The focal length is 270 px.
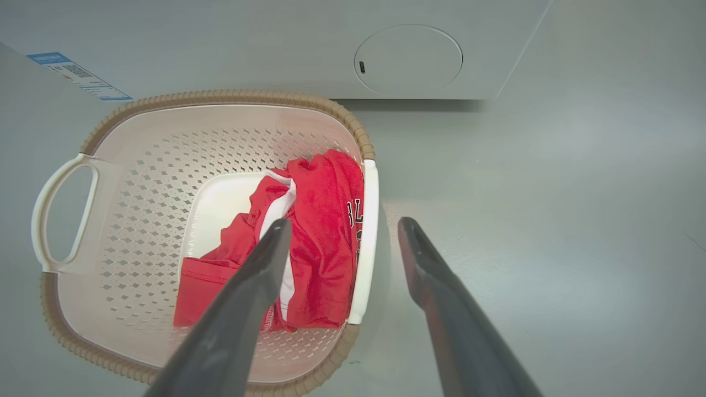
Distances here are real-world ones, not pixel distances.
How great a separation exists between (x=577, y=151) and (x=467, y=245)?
175mm

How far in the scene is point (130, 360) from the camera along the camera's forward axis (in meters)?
0.201

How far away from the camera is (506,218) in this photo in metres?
0.317

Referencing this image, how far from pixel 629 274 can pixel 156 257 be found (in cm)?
53.1

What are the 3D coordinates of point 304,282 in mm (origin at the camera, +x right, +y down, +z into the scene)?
(-44, 56, 242)

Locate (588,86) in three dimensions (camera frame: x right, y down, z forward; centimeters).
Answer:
(29.8, -17.0, 33.3)

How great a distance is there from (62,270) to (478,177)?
441 millimetres

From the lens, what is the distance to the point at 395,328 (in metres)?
0.306

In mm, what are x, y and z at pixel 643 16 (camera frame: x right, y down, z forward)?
(395, -277, 339)

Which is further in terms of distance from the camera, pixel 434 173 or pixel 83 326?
pixel 434 173

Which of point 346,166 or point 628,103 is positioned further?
point 628,103

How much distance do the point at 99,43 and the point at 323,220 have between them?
380 millimetres

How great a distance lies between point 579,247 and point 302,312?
305mm

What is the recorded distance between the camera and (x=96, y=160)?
26.4 cm

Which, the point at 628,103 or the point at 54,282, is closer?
the point at 54,282

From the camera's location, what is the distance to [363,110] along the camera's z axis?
385mm

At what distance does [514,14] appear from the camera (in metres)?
0.242

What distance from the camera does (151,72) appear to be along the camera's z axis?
0.372m

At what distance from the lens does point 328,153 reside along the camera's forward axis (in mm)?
264

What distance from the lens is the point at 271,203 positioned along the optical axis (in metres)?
0.263

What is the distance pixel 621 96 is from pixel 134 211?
23.51 inches
